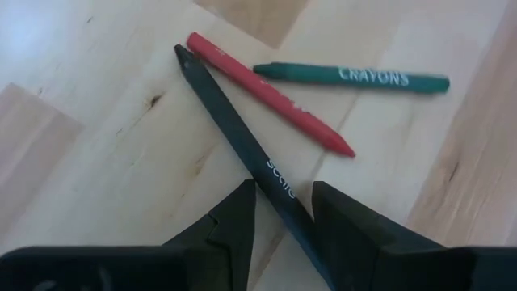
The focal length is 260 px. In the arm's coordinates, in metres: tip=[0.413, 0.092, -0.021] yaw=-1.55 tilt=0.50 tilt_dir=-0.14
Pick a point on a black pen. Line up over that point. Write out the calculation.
Black pen: pixel (273, 185)
Where the gripper would land: (284, 192)
Offset right in the picture ≈ -0.007 m
Offset up in the picture ≈ 0.003 m
Picture right, in the arm's axes = (cos(yaw), sin(yaw)) = (cos(-1.55), sin(-1.55)) = (0.021, -1.000)
Picture up, in the arm's axes = (-sin(yaw), cos(yaw)) = (1.000, 0.021)
Move = offset right × picture right + offset up × picture up = -0.007 × (0.021, -1.000) + 0.003 × (1.000, 0.021) = (0.003, 0.007) m
Target = tip + move = (0.413, 0.092) + (0.003, 0.007) = (0.416, 0.099) m
Distance to move = √(0.003² + 0.007²) = 0.008 m
Lined up to begin with (within 0.02 m)? 0.008 < 0.02, so yes
